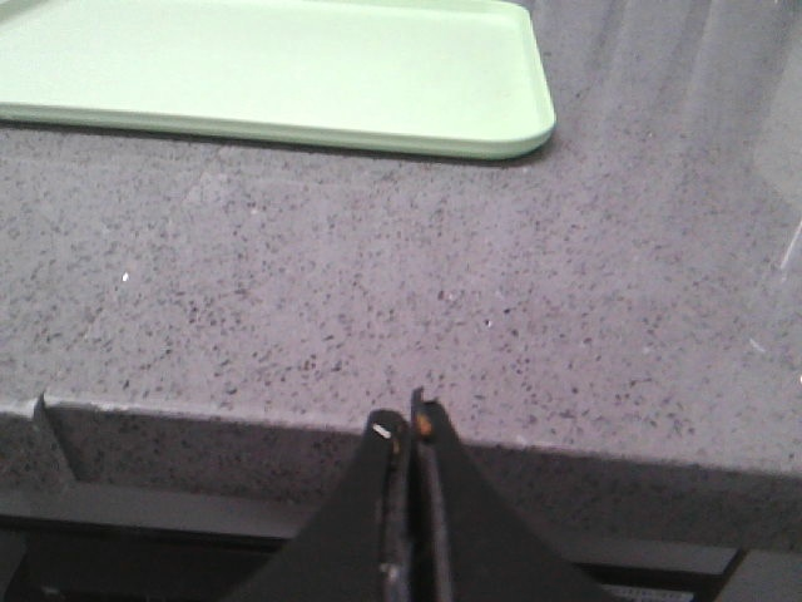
Horizontally, the green tray at pixel column 275, row 70 is offset from the gripper to the left.
The forward offset of the green tray at pixel column 275, row 70 from the gripper's fingertips along the approach axis is 0.299m.
